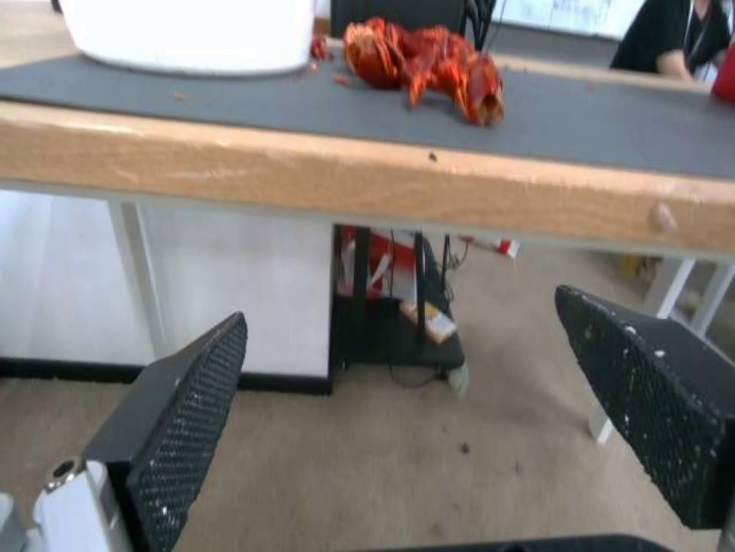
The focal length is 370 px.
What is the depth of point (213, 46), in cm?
25.5
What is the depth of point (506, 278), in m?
1.720
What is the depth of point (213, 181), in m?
0.175
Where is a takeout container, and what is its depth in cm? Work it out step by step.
Position in the image: (215, 37)
Edges: (72, 37), (310, 37)
Apparent span = 310 - 72 = 238 px
True span ~ 17.5 cm
Distance from the camera = focal length * true span / apparent span = 370 * 17.5 / 238 = 27.2 cm
